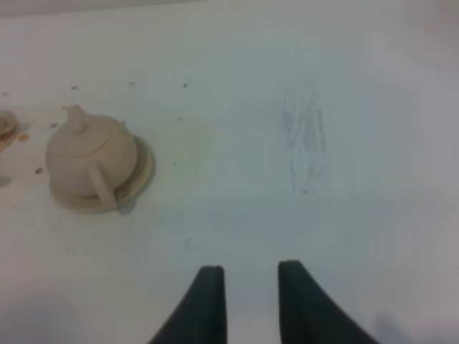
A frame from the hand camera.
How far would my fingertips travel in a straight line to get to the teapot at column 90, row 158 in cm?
31.6

